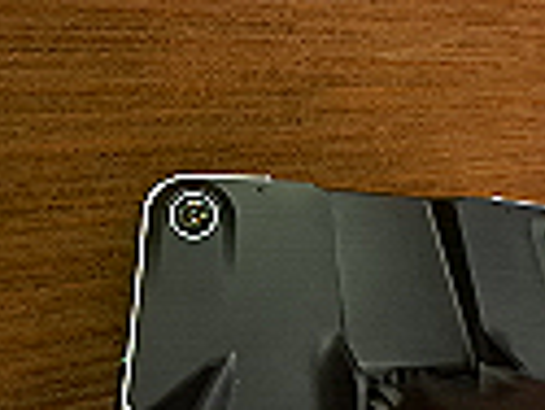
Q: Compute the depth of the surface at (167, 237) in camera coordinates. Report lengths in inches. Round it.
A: Close to 17 inches.
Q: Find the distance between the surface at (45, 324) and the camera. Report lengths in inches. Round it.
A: Close to 25 inches.
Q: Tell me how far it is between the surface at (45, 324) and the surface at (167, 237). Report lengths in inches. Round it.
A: About 14 inches.
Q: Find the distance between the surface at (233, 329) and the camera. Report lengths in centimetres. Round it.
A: About 42 centimetres.
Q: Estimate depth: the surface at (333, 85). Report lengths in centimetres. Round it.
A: 88 centimetres or so.
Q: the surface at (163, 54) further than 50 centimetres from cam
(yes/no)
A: yes
